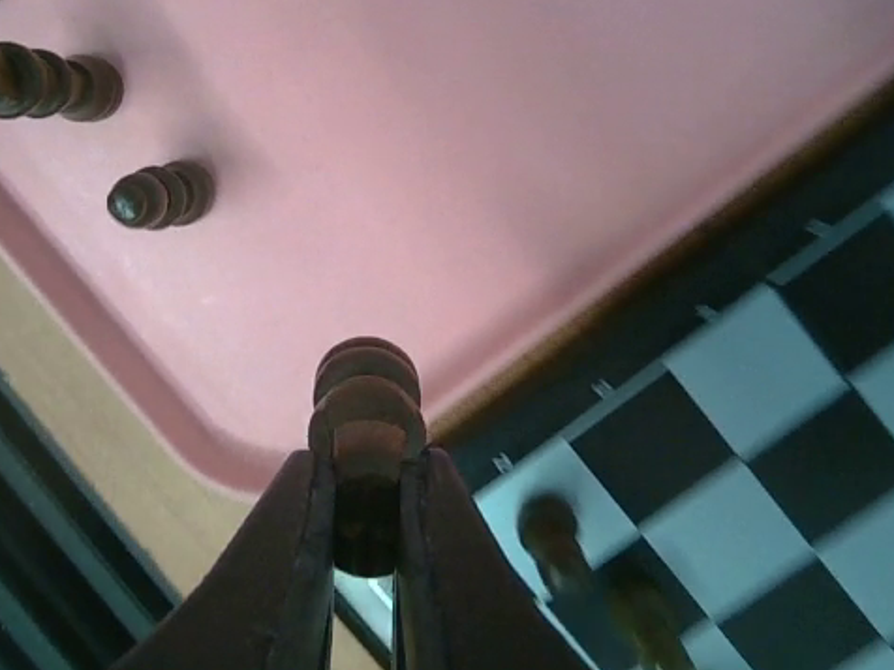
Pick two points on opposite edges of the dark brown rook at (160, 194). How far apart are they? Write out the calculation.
Actual size ≈ 1.4 cm
Opposite edges: (156, 168), (165, 226)
Apparent size = √((165 − 156)² + (226 − 168)²) = 59 px
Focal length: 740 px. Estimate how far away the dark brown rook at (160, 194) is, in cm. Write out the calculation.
Distance = focal length × actual size / apparent size = 740 × 1.4 / 59 = 17.6 cm
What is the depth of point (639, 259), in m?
0.184
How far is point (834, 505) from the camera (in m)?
0.185
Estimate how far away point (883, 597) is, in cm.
18.7
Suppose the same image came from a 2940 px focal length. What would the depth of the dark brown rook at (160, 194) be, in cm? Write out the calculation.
Distance = focal length × actual size / apparent size = 2940 × 1.4 / 59 = 69.8 cm
